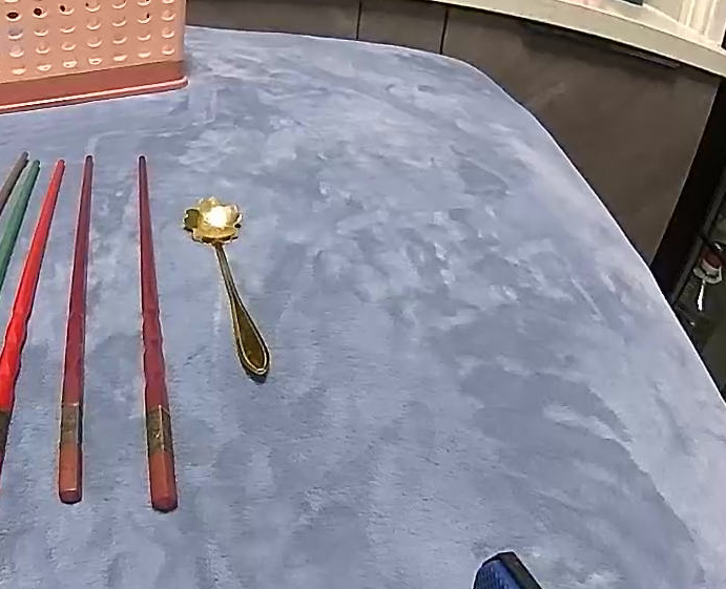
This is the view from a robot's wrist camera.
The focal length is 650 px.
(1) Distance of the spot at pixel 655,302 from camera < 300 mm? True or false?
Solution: False.
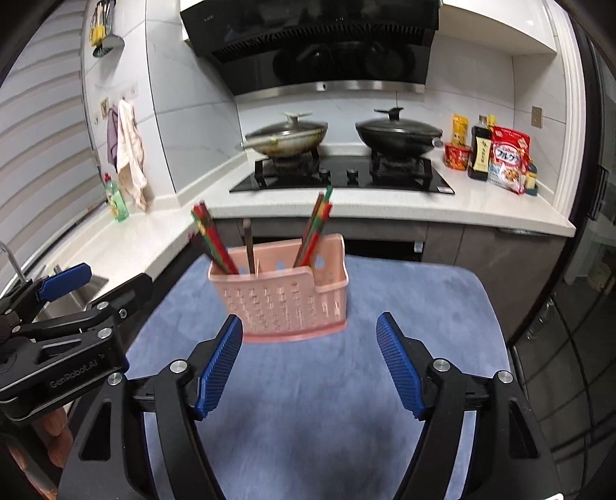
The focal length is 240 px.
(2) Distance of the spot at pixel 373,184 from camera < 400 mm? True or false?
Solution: False.
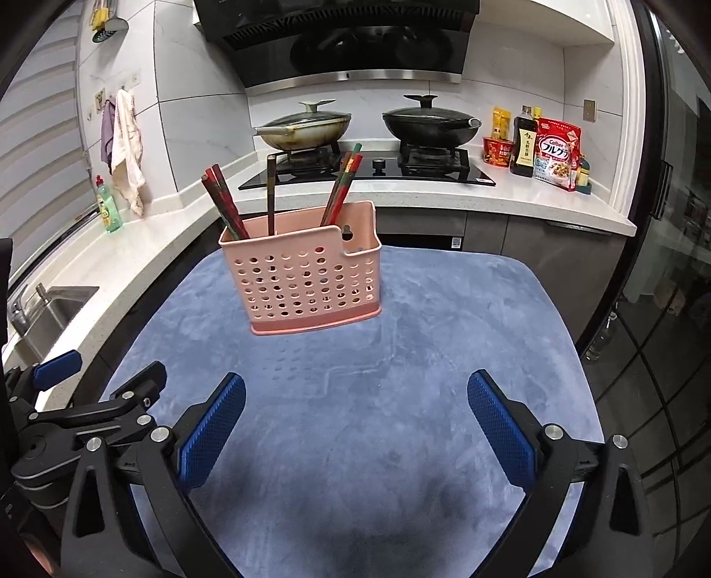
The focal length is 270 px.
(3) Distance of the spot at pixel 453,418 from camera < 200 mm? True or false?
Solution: False.
